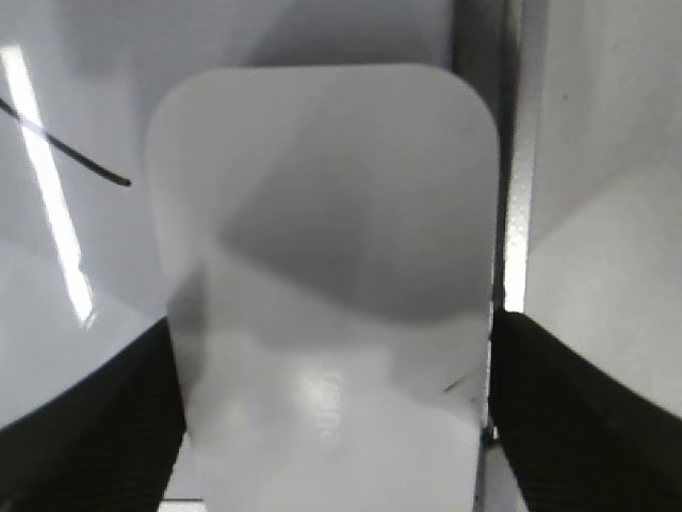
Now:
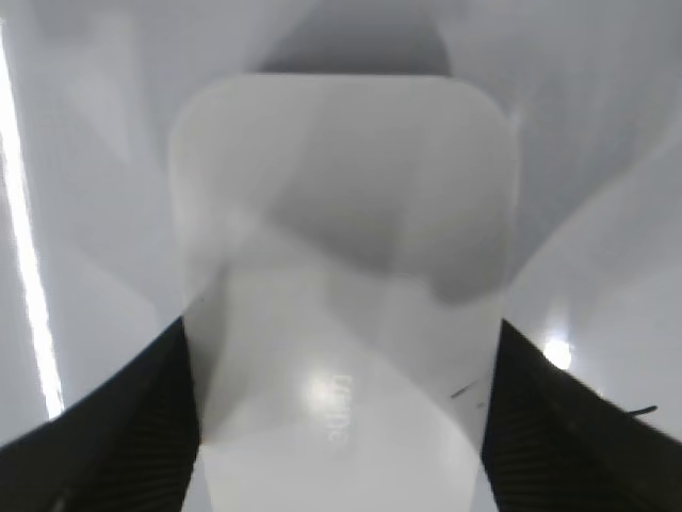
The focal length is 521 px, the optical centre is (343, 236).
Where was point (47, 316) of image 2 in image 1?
out of view
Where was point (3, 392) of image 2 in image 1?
out of view
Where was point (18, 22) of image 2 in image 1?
out of view
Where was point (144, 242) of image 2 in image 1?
out of view
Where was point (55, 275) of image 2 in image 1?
out of view
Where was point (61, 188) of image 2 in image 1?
out of view
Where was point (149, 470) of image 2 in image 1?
on the gripper
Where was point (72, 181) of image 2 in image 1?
out of view
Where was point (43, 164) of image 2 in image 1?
out of view
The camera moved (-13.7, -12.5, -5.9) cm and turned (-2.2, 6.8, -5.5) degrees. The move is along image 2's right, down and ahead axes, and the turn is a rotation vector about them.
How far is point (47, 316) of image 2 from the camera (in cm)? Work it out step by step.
In image 1: out of view, so can't triangulate
Estimated depth ≈ 13.3 cm
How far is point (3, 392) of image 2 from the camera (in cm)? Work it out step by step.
In image 1: out of view, so can't triangulate
Estimated depth ≈ 14.4 cm
